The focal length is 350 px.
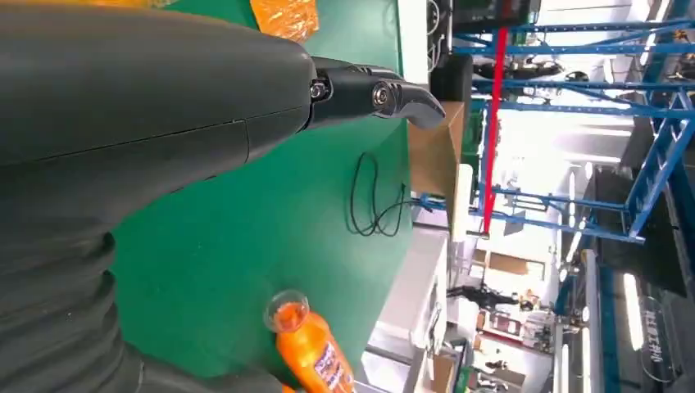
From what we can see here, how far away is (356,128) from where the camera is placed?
684mm

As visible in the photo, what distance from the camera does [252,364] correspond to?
48.2cm

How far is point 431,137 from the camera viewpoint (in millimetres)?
951
